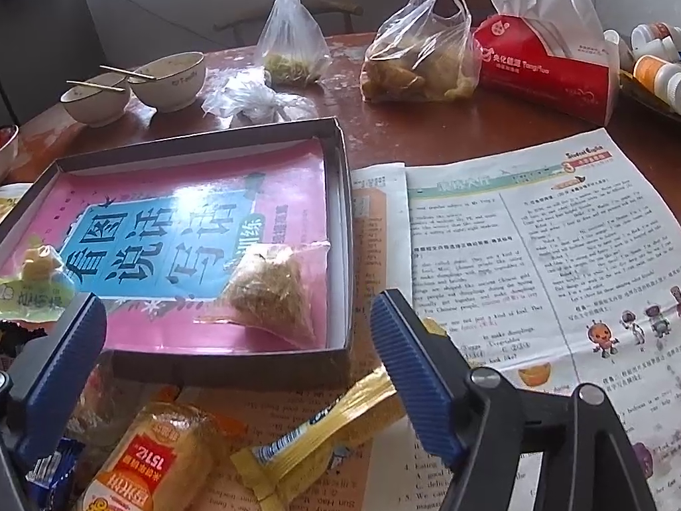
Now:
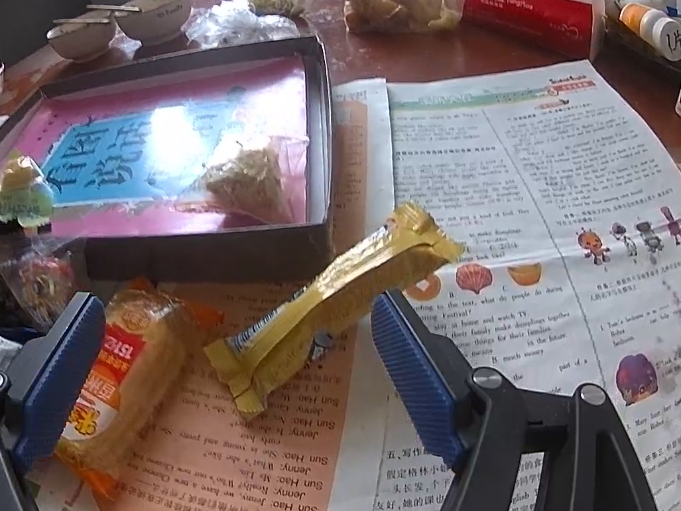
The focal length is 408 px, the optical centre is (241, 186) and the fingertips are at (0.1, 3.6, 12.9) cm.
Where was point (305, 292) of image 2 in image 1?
[327, 415]
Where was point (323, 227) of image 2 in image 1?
[344, 350]
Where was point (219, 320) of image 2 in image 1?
[244, 430]
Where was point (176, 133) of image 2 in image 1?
[195, 224]
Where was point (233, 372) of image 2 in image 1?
[258, 479]
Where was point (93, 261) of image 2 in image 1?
[119, 366]
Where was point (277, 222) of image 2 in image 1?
[299, 344]
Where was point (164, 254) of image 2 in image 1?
[189, 367]
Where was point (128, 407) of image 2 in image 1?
out of view
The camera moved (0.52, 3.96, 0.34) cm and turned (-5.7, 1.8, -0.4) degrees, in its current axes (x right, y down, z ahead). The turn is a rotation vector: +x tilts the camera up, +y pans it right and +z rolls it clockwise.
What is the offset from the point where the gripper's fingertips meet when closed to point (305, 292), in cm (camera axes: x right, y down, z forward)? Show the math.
In image 1: (327, 415)
Lens distortion: too large to triangulate
Depth by eye ≈ 15.5 cm
Right of the camera = (x - centre x) × depth / focal length = (305 - 241) × 15.5 / 408 = 2.4 cm
Down from the camera = (y - centre y) × depth / focal length = (292 - 186) × 15.5 / 408 = 4.0 cm
Offset = (right, down, depth) - fingertips = (2.4, 4.0, 15.5) - (0.1, 3.6, 12.9) = (2.3, 0.4, 2.6) cm
Is that point where the fingertips would close? no
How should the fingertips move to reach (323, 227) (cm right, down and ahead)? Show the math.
In image 1: (344, 350)
Lens distortion: too large to triangulate
Depth by eye ≈ 17.2 cm
Right of the camera = (x - centre x) × depth / focal length = (323 - 241) × 17.2 / 408 = 3.5 cm
Down from the camera = (y - centre y) × depth / focal length = (227 - 186) × 17.2 / 408 = 1.7 cm
Offset = (right, down, depth) - fingertips = (3.5, 1.7, 17.2) - (0.1, 3.6, 12.9) = (3.4, -1.9, 4.3) cm
Is that point where the fingertips would close? no
